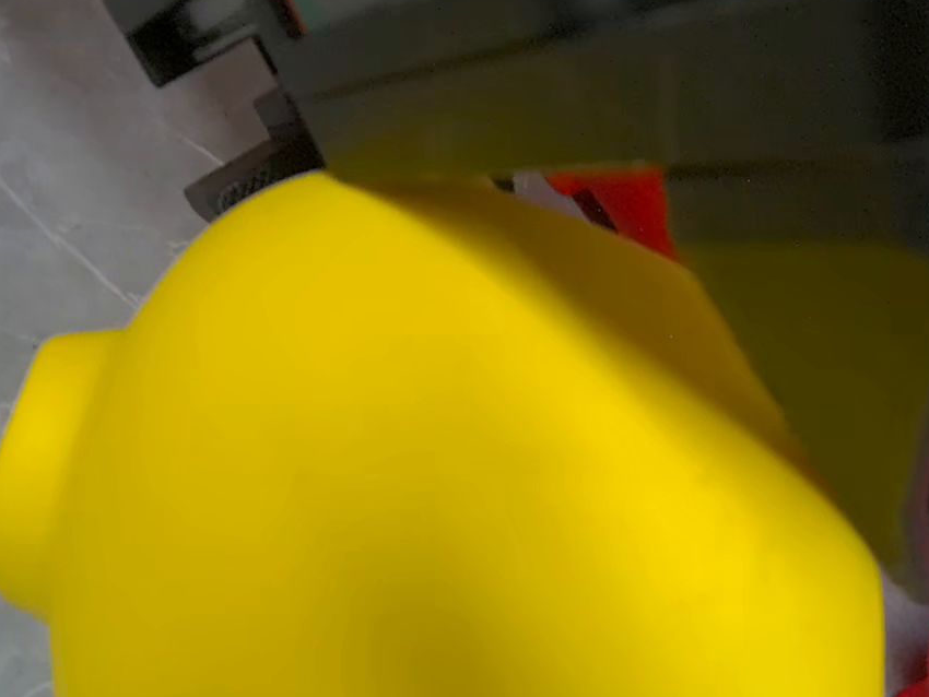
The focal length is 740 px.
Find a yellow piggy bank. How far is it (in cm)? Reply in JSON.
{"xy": [485, 531], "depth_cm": 7.3}
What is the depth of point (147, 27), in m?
0.105
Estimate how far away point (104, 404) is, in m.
0.082
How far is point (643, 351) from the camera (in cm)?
7.9
